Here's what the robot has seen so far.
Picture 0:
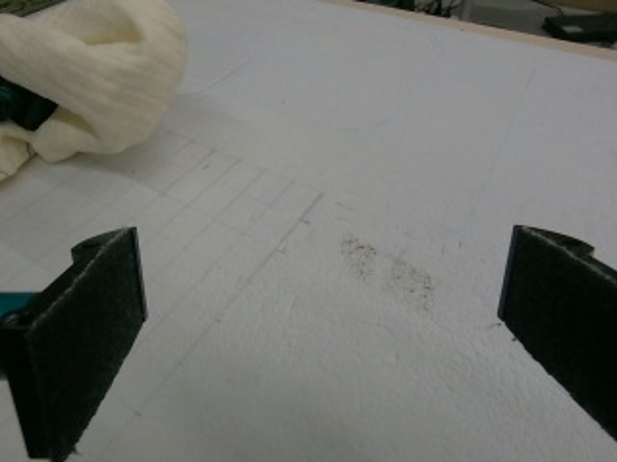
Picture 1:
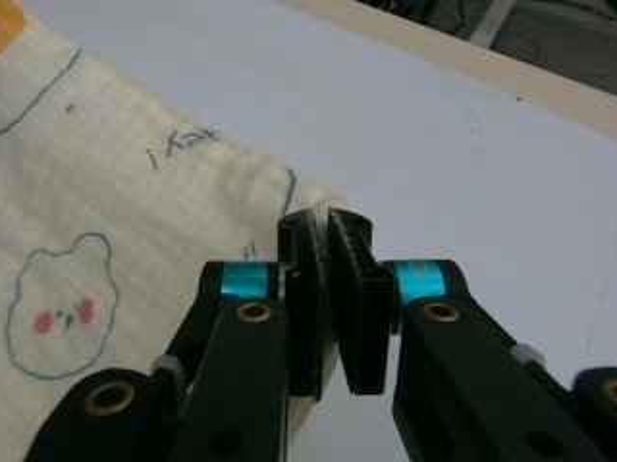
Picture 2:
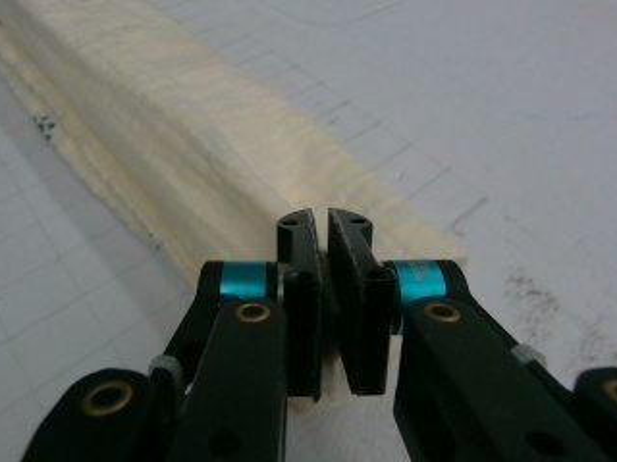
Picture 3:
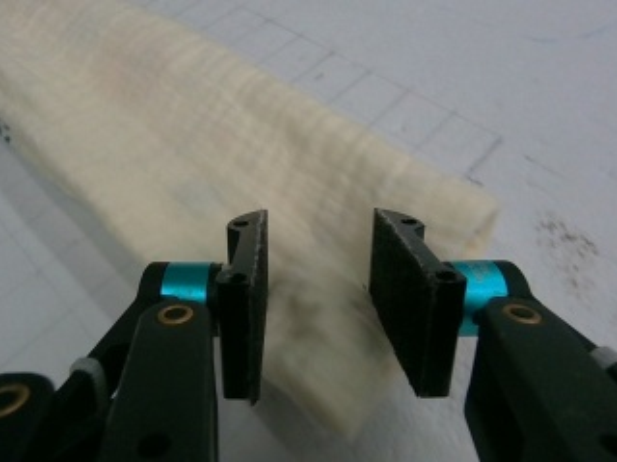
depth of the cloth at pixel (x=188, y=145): 0.131m.
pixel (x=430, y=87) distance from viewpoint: 0.170m.
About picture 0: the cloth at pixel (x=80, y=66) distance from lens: 0.210m.
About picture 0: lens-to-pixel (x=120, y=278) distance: 0.085m.
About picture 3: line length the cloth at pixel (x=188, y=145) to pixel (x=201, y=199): 0.024m.
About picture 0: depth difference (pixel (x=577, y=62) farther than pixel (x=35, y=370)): 0.291m.
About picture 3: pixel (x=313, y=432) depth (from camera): 0.101m.
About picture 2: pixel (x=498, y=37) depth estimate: 0.252m.
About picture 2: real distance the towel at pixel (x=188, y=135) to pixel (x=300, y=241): 0.059m.
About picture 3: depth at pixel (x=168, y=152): 0.130m.
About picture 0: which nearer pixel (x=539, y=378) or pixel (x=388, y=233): Pixel (x=539, y=378).
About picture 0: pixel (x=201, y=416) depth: 0.152m.
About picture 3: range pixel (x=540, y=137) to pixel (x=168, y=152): 0.130m.
